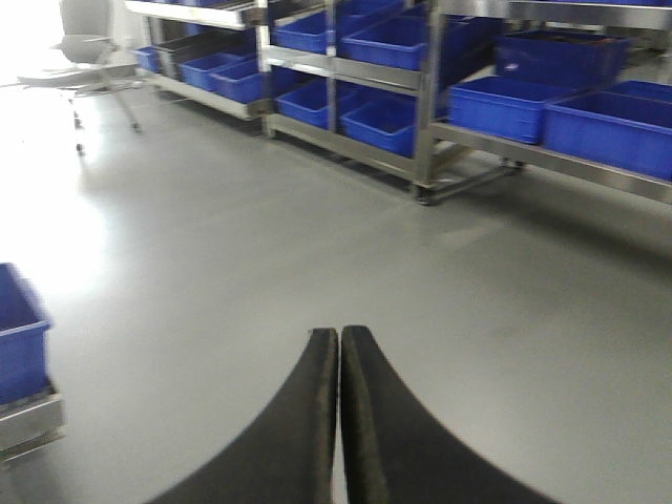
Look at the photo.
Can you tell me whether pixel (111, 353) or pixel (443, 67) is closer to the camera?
Depth-wise, of pixel (111, 353) and pixel (443, 67), the nearer is pixel (111, 353).
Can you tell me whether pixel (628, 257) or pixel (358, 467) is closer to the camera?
Depth-wise, of pixel (628, 257) and pixel (358, 467), the nearer is pixel (358, 467).
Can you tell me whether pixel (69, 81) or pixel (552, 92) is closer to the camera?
Depth-wise, of pixel (69, 81) and pixel (552, 92), the nearer is pixel (552, 92).
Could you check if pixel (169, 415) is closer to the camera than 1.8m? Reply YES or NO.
YES
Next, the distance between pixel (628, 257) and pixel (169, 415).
From pixel (628, 257) to pixel (169, 415) it is 1.70m.
